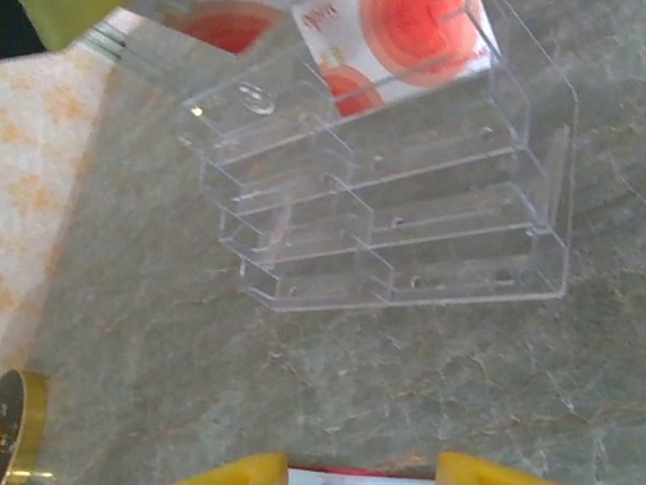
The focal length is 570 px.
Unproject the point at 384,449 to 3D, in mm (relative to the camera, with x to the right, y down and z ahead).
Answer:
(31, 103, 280)

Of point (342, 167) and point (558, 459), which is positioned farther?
point (342, 167)

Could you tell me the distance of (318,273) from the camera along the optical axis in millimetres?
361

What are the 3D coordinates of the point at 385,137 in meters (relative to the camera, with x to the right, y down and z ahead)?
(0.031, -0.051, 0.280)

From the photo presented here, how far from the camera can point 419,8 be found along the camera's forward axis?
22.8 cm

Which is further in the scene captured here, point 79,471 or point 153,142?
point 153,142

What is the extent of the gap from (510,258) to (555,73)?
99mm

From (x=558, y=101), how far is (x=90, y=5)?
21.8cm

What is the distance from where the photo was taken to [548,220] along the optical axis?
0.24 meters

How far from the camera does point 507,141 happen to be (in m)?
0.23

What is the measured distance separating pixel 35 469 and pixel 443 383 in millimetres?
471

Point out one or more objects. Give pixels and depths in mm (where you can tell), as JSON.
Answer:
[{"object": "red-marked card", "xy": [400, 21], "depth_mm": 236}, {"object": "clear rack", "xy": [400, 198]}]

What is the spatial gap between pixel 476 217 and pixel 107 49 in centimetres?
77.4

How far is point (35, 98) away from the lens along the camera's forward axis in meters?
0.81

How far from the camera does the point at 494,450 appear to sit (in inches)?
9.43

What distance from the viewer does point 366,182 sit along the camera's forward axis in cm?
29.0

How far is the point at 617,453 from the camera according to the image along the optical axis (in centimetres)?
20.4

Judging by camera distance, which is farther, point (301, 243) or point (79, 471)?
point (79, 471)
